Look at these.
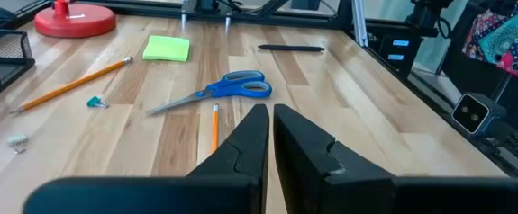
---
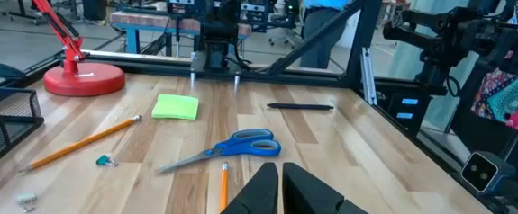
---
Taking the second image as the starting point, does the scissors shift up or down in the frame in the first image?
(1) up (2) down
(1)
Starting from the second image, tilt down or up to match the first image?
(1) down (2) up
(1)
